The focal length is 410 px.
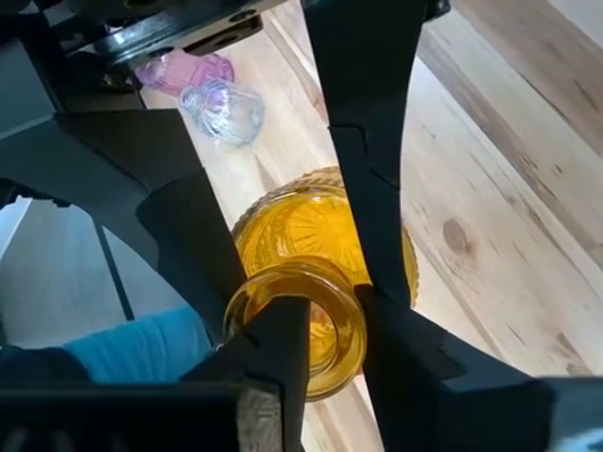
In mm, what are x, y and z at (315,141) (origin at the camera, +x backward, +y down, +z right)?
(-417, -87, 15)

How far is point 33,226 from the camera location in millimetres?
2843

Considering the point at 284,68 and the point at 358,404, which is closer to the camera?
the point at 358,404

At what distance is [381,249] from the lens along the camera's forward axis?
92 mm

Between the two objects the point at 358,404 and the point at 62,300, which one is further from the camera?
the point at 62,300

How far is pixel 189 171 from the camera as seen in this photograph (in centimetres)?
11.0

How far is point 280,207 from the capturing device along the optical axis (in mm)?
115

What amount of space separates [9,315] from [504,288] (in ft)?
12.182

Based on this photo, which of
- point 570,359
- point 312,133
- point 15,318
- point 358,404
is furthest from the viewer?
point 15,318

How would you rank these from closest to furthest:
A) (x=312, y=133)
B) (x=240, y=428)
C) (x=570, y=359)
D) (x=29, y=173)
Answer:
(x=240, y=428)
(x=29, y=173)
(x=570, y=359)
(x=312, y=133)

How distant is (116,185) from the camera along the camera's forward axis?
85 millimetres

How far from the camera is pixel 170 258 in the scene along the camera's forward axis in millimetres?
94

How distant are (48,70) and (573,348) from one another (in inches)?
13.12

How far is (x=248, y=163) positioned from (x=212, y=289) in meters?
0.387

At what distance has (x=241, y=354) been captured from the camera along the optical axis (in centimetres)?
6.6

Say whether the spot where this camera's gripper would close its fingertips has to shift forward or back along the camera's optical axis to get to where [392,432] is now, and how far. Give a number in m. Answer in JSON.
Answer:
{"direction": "back", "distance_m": 0.027}

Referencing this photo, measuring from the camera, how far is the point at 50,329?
2637mm

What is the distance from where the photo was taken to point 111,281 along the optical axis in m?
2.196

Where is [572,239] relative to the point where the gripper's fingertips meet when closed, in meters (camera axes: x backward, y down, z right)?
(-0.174, -0.010, 0.179)

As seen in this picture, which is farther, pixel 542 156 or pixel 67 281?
pixel 67 281

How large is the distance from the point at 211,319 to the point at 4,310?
3.878 metres

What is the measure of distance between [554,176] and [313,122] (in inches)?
8.78

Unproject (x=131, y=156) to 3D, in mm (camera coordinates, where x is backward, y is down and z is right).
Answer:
(-89, -15, -37)

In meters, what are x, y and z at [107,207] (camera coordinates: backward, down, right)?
(-0.088, -0.004, -0.042)

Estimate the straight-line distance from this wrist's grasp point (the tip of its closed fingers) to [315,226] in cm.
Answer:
2.0

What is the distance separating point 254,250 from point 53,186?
0.052m

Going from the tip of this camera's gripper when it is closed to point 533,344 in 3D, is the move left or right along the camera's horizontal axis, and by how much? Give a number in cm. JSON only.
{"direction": "right", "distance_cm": 15.9}
